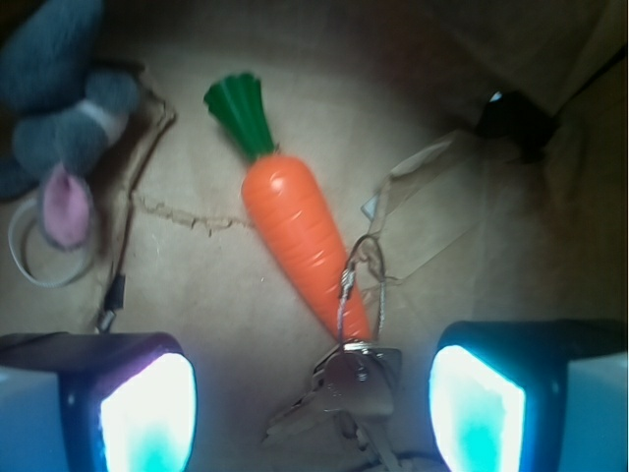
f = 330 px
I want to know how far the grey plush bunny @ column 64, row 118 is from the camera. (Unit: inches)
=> approximately 3.8in
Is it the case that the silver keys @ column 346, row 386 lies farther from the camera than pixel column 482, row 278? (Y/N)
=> N
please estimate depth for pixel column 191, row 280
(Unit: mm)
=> approximately 131mm
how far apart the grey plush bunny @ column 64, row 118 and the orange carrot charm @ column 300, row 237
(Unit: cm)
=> approximately 8.6cm
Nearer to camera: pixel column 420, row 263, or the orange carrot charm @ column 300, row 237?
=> the orange carrot charm @ column 300, row 237
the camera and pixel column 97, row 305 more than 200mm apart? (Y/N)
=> N
